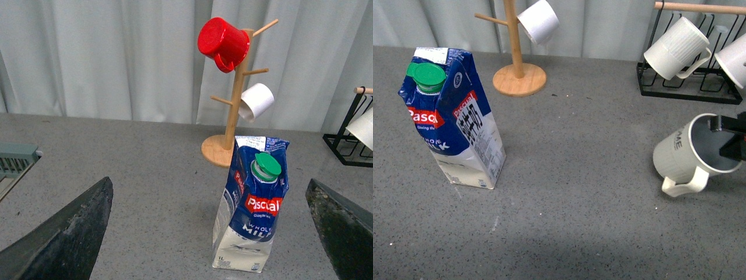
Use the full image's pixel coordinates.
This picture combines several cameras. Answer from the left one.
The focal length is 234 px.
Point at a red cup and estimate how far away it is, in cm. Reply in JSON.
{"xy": [222, 36], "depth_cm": 38.1}
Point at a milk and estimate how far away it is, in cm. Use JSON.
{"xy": [251, 224], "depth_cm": 25.4}
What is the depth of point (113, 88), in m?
0.652
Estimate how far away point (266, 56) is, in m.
0.583
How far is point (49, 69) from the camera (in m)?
0.645
